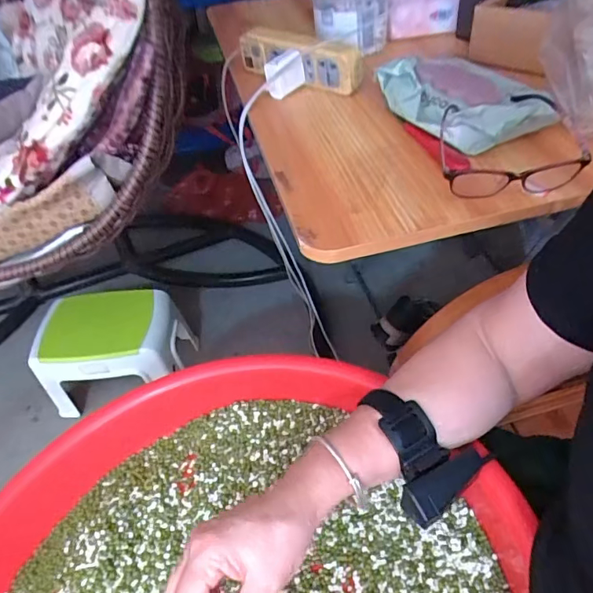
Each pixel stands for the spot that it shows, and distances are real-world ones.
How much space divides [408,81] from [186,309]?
1.05 meters

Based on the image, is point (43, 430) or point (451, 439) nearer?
point (451, 439)

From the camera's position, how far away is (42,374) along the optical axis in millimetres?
1061

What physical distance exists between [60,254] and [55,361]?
41.9 centimetres

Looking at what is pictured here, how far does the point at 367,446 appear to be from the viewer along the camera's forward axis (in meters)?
0.35

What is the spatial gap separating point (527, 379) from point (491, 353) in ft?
0.12

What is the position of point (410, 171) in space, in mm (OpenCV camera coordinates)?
(124, -133, 525)

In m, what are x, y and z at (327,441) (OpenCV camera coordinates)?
(0.024, 0.112, 0.360)

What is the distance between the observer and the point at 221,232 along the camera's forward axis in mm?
1600

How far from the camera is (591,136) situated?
532 millimetres

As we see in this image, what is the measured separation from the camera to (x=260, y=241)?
160.3cm

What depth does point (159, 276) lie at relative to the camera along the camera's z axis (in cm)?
150.5

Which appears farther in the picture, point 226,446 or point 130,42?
point 130,42

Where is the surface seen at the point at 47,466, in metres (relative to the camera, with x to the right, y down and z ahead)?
(-0.258, 0.179, 0.502)

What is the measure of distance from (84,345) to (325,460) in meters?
0.86

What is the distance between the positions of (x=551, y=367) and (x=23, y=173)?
0.65 meters

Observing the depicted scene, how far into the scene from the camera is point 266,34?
2.405ft

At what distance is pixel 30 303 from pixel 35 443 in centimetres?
48.6

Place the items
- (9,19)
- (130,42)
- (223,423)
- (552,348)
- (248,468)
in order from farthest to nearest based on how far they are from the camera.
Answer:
1. (9,19)
2. (130,42)
3. (223,423)
4. (248,468)
5. (552,348)

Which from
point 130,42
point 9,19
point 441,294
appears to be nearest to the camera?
point 130,42

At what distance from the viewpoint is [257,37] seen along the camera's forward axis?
0.74 meters

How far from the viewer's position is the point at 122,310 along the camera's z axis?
111.6 cm
